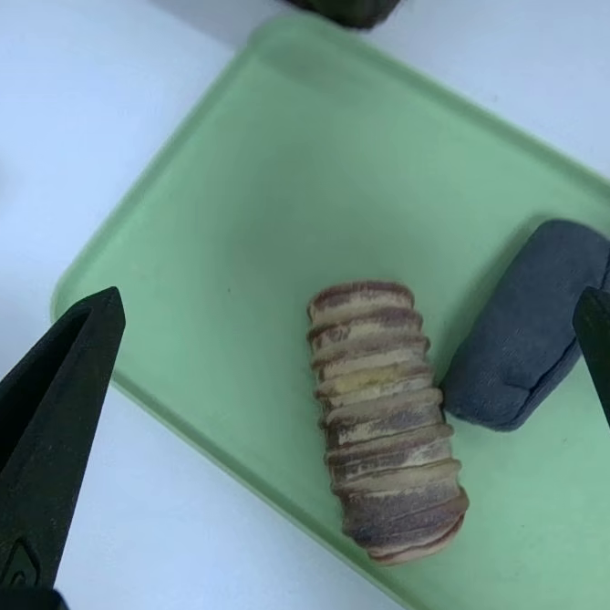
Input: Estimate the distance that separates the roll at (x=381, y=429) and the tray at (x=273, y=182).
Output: 17.5 centimeters.
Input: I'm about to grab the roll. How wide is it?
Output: 6.3 centimeters.
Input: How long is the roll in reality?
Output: 14.7 centimeters.
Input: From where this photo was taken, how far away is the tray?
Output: 37.8 centimeters.
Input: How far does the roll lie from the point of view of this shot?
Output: 30.0 centimeters.
